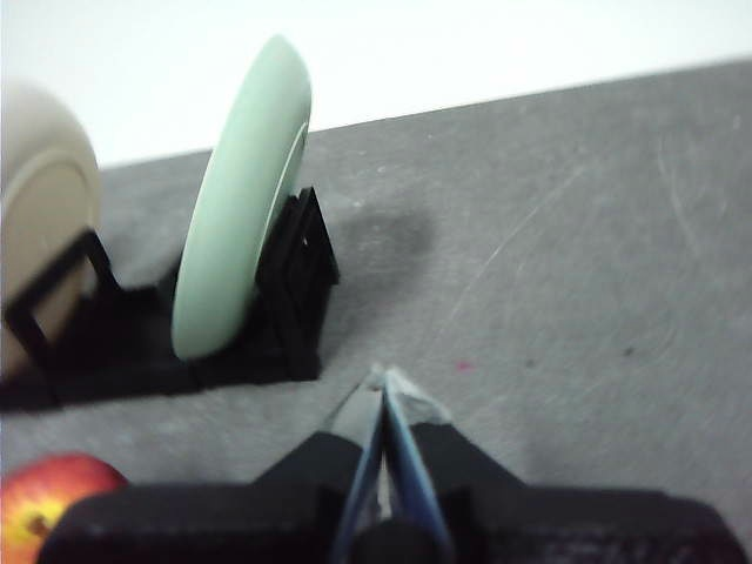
- the apple gripper-relative location (centimetres): left 14, down 8 and forward 5
- sideways alignment to the sage-green plate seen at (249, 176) (centimetres): left 6
- the sage-green plate distance along gripper axis (centimetres): 13
- fingers-to-sage-green plate vertical offset, gripper frame (centimetres): up 3
